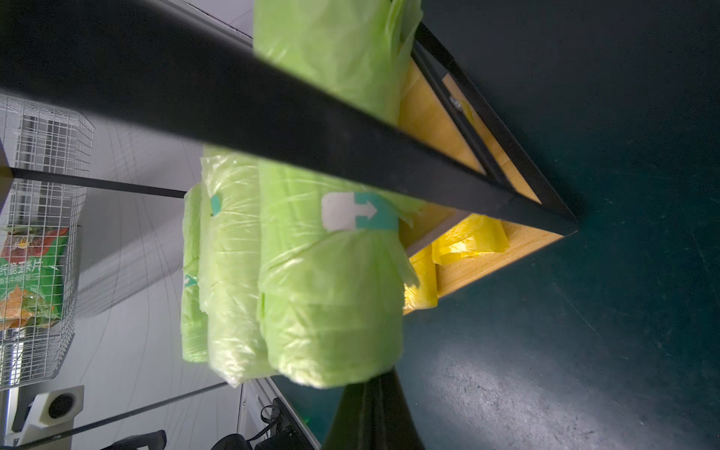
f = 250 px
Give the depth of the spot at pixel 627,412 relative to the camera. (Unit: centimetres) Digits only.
17.0
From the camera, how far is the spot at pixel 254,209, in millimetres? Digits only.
123
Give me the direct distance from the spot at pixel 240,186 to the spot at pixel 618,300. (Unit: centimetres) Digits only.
25.5
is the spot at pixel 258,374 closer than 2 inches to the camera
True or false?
false
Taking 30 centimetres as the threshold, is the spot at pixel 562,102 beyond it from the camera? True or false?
false
